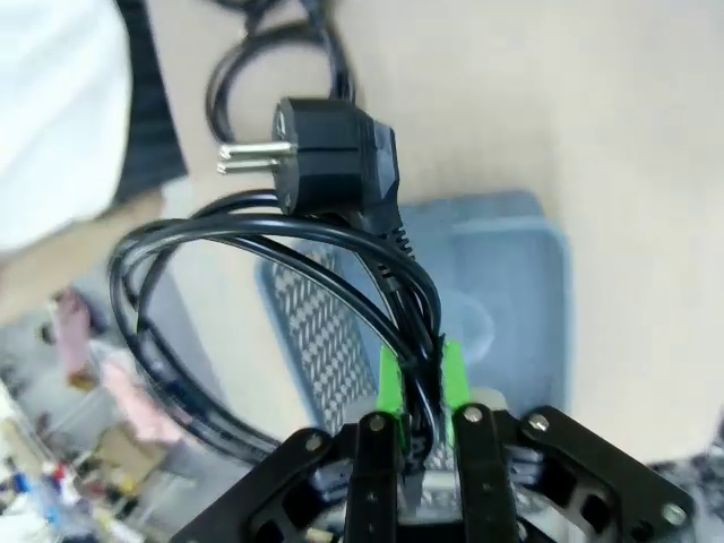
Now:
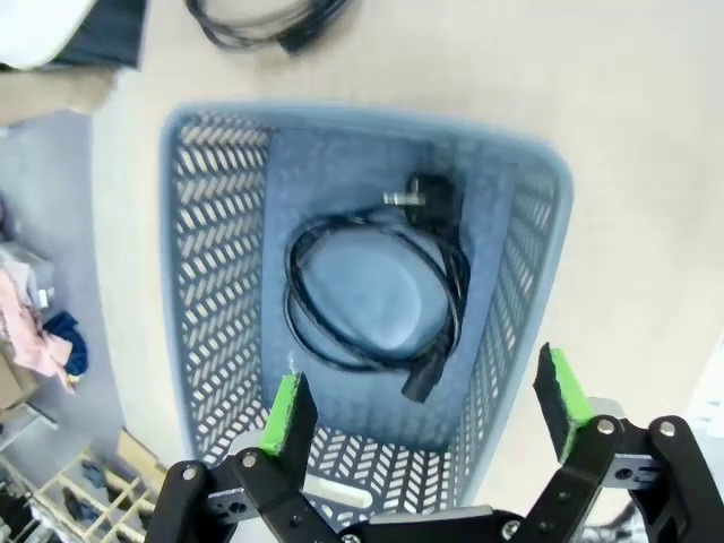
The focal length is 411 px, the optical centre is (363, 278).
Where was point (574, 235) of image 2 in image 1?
[599, 231]
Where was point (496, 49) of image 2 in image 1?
[486, 96]
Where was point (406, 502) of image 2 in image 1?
hidden
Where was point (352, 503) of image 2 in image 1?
hidden
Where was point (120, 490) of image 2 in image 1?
hidden
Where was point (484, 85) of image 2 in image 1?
[487, 132]
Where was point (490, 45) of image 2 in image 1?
[480, 95]
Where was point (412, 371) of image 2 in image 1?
hidden
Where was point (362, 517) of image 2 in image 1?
hidden
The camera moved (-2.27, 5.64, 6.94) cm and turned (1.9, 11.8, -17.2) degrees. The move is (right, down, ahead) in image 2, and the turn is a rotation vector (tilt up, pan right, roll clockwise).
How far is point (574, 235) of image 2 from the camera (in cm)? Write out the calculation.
In image 1: (599, 231)
Lens distortion: too large to triangulate
Depth: about 29.2 cm
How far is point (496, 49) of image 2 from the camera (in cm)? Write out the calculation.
In image 1: (486, 96)
Lens distortion: too large to triangulate
Depth: about 26.0 cm
